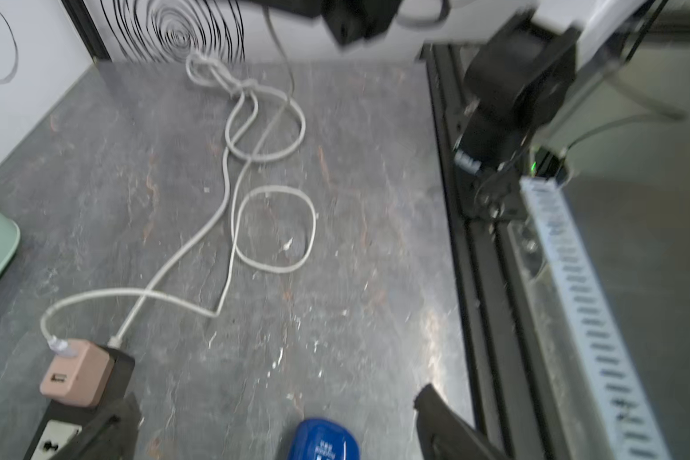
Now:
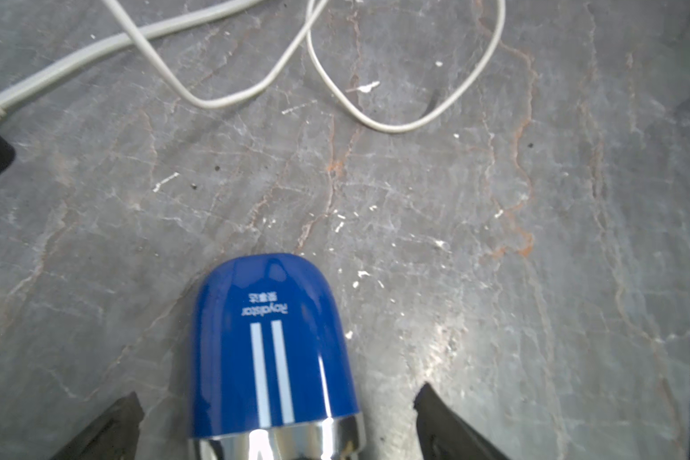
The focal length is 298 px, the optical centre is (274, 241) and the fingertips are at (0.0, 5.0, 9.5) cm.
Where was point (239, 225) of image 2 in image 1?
[255, 345]
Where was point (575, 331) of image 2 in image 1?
[411, 327]
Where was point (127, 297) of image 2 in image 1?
[219, 403]
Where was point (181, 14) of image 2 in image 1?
[180, 246]
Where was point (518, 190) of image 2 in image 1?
[371, 270]
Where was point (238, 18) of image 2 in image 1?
[210, 232]
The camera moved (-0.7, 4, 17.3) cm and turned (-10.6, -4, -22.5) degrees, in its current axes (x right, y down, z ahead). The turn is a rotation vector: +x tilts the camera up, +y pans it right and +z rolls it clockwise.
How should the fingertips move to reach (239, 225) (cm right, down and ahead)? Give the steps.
Same point in image 1: (255, 345)
Lens distortion: small, but non-square pixels can throw off triangulation
Estimated depth ≈ 14.7 cm
Right of the camera = (x - centre x) × depth / focal length = (239 - 274) × 14.7 / 298 = -1.7 cm
Down from the camera = (y - centre y) × depth / focal length = (225 - 241) × 14.7 / 298 = -0.8 cm
From the fingertips = (right, down, depth) - fingertips = (-1.7, -0.8, 14.7) - (0.0, 5.0, 9.5) = (-1.7, -5.8, 5.2) cm
Would the fingertips close on that exact spot? no
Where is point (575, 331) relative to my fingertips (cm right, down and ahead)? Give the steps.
Same point in image 1: (411, 327)
Lens distortion: small
With the camera's turn undone = (411, 327) rotated by (10.6, 4, 22.5) degrees = (396, 321)
Parallax in x = 396 - 575 = -179 px
Pixels from centre = 396 - 274 = 122 px
Depth = (focal length × move right - pixels from centre × move ahead) / parallax = (298 × (-0.7) - 122 × 17.3) / (-179) = (-208.6 - 2110.6) / (-179) = -2319.2 / (-179) = 13.0 cm
Right of the camera ≈ 13.2 cm
Down from the camera ≈ 3.7 cm
From the fingertips = (right, down, depth) - fingertips = (13.2, 3.7, 13.0) - (0.0, 5.0, 9.5) = (13.2, -1.3, 3.5) cm
Would the fingertips close on that exact spot? no
